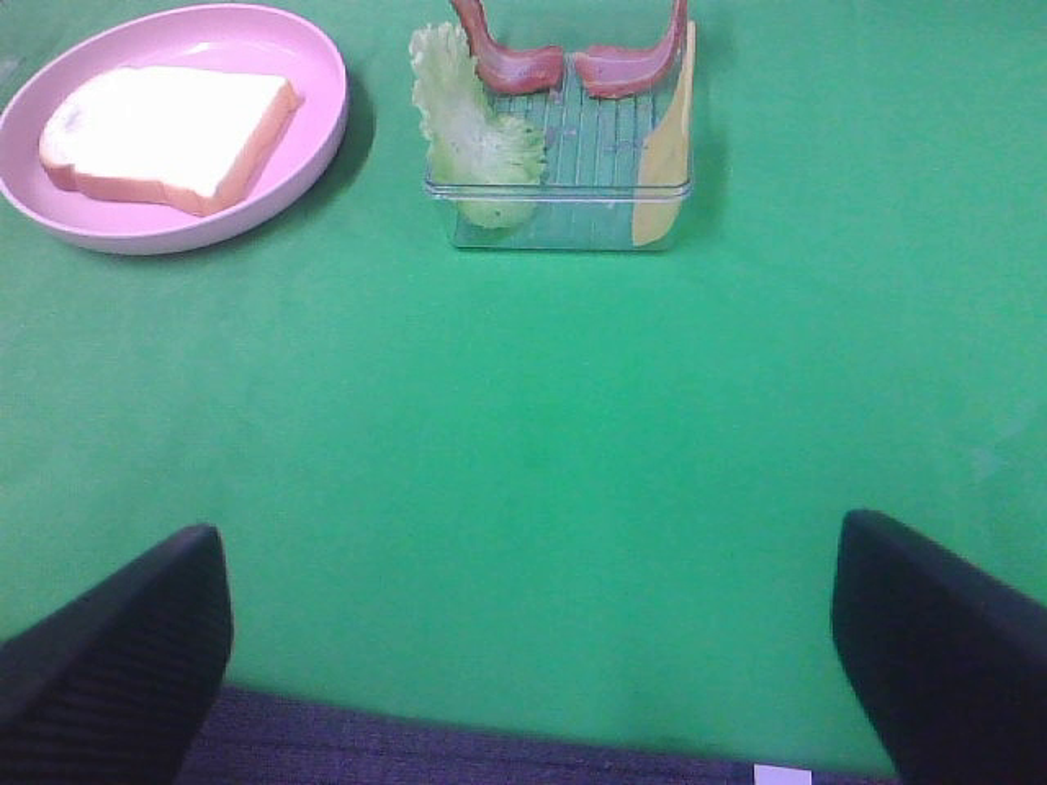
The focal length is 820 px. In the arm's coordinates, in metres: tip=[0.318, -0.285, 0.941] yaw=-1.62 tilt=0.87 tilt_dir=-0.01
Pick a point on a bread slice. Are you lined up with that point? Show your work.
Bread slice: pixel (161, 134)
Spot straight below the gripper: (535, 719)
Gap right in the picture: about -0.205 m
Gap up in the picture: about 0.307 m
Picture right, in the arm's axes = (cos(yaw), sin(yaw)) = (cos(-1.62), sin(-1.62)) = (-0.049, -0.999)
Picture up, in the arm's axes = (-sin(yaw), cos(yaw)) = (0.999, -0.049)
Move = gap right * picture right + gap up * picture up = -0.205 * (-0.049, -0.999) + 0.307 * (0.999, -0.049) = (0.317, 0.190) m
Target = tip + move = (0.318, -0.285) + (0.317, 0.190) = (0.635, -0.095) m
Distance to move = sqrt(0.317^2 + 0.190^2) = 0.370 m
Lined up (within 0.02 m)? 0.370 >= 0.02, so no
